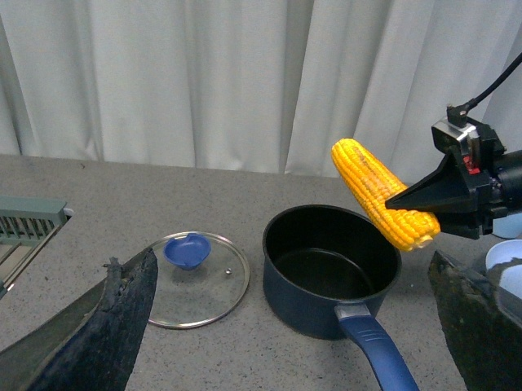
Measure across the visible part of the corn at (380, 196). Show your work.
Real size ~ 14.4 cm
Opposite edges: (333, 147), (426, 243)
Size in the image = sqrt((426 - 333)**2 + (243 - 147)**2) = 134 px
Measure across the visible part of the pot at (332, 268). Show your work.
Real size ~ 13.8 cm
Opposite edges: (272, 309), (385, 294)
Size in the image = sqrt((385 - 272)**2 + (309 - 294)**2) = 114 px
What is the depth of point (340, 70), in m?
0.60
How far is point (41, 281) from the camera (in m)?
0.44
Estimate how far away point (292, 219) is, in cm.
46.7
